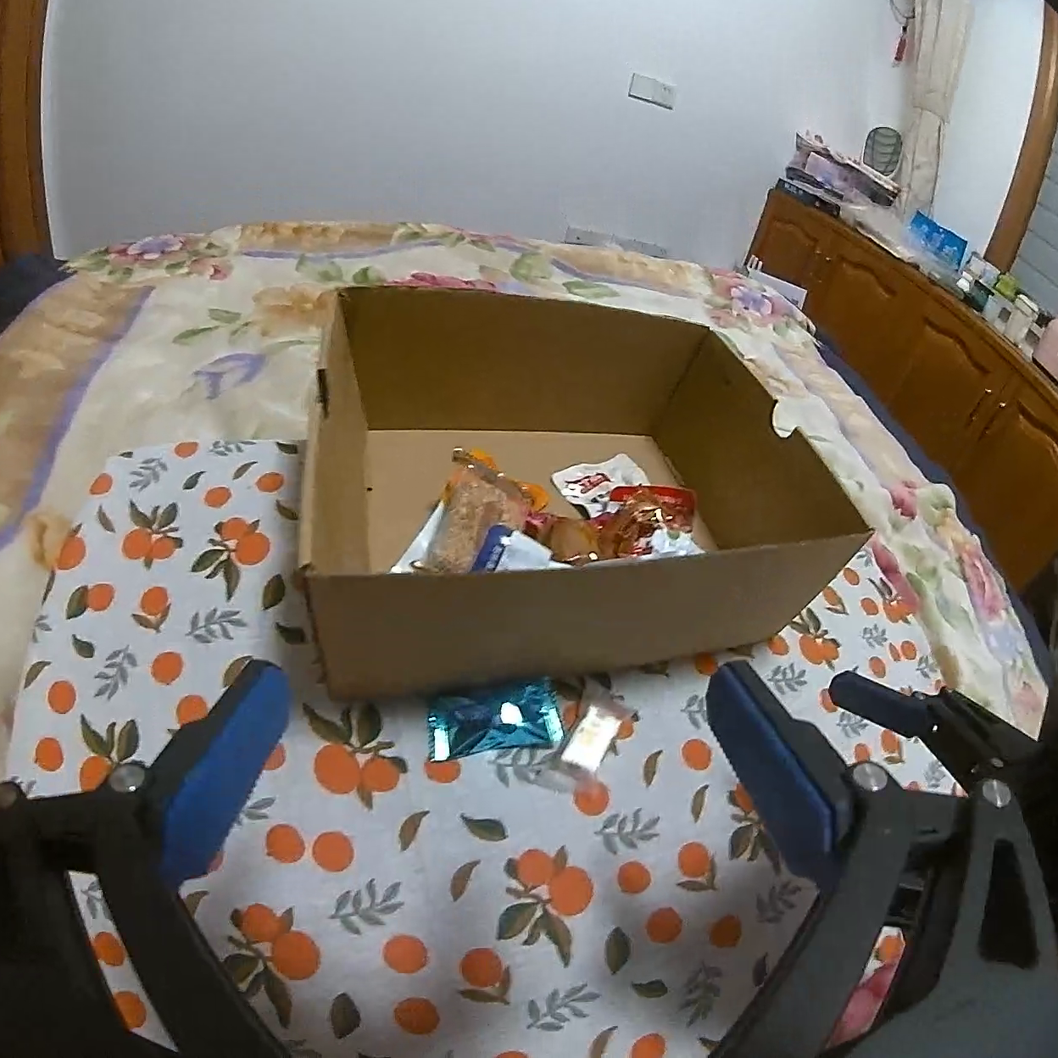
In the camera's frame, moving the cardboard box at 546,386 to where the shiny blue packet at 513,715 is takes 0.031 metres left, 0.214 metres down and 0.155 metres back.
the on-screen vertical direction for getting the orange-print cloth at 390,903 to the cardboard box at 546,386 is up
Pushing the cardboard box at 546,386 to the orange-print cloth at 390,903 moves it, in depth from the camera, closer
